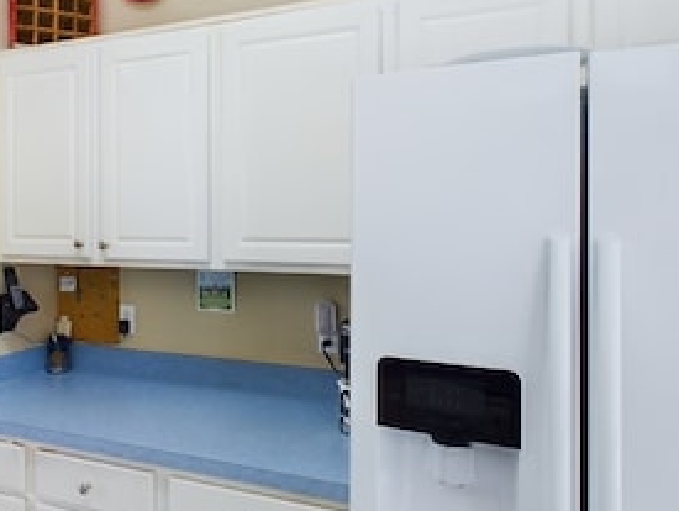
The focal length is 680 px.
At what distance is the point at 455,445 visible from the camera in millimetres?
1179

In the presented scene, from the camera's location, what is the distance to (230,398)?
7.29ft

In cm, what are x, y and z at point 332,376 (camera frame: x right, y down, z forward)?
(-4, 37, 219)

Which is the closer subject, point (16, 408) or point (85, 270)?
point (16, 408)

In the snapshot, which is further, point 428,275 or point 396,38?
point 396,38

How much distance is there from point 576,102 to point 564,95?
0.02 metres

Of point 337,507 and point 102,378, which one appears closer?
point 337,507

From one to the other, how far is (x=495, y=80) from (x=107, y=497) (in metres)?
1.45

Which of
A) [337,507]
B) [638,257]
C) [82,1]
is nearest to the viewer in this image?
[638,257]

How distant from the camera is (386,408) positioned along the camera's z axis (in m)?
1.22

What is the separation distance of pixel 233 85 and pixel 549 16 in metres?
0.86

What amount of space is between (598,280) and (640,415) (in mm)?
198

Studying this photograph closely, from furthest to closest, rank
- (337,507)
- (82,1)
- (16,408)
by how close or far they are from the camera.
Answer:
(82,1), (16,408), (337,507)

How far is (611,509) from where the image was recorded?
42.6 inches

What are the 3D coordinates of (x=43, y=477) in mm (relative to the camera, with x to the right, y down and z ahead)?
(-847, 623, 1879)

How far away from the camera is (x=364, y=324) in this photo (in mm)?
1253

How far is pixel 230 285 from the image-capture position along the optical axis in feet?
7.53

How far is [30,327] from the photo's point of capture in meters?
2.47

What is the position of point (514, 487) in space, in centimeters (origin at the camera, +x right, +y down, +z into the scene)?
(26, 36, 117)

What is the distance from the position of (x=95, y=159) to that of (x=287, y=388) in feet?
3.21

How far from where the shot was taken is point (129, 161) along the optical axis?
6.79 ft

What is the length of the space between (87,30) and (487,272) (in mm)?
1957

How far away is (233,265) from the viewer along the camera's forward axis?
6.56 feet
